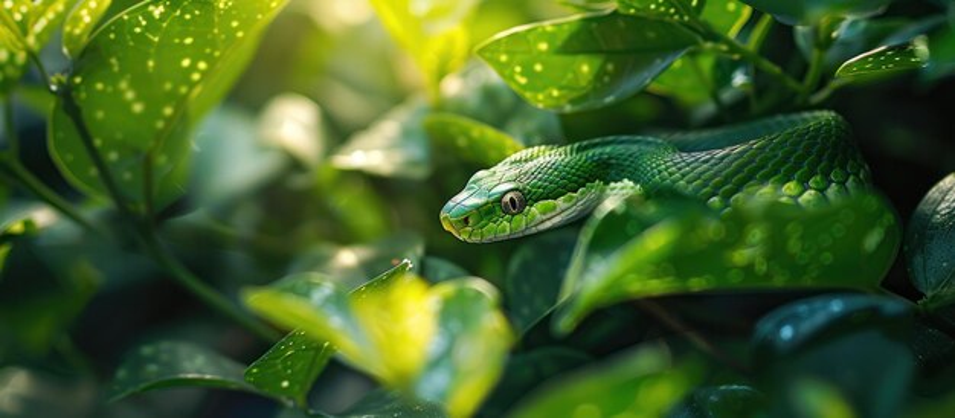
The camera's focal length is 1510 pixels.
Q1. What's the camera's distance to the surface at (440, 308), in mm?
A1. 328

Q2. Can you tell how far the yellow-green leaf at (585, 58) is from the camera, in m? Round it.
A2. 0.44

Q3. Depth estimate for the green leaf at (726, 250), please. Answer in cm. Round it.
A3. 33

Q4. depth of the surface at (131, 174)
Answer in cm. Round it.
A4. 48

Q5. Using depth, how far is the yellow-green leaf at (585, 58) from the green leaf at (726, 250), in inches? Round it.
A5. 5

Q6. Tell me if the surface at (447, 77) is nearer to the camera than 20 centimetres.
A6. No.

